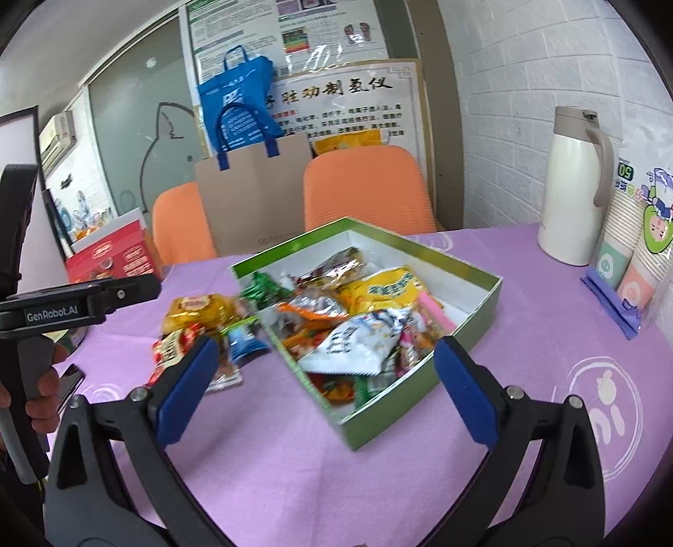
Tell me the depth offset from pixel (266, 140) to pixel (135, 142). I need it in cm. Tell me briefly.
My estimate is 27 cm.
Tell me the depth offset from pixel (131, 250) to pixel (292, 70). I need it in cm. Tell me briefly.
My estimate is 36 cm.
Tell me the depth offset from pixel (526, 309) to pixel (440, 94). I need it in cm. Tell me briefly.
My estimate is 52 cm.
What's the as-the-crow-flies distance from pixel (526, 309) to pixel (166, 385)? I need it in cm. Tell me briefly.
My estimate is 37 cm.
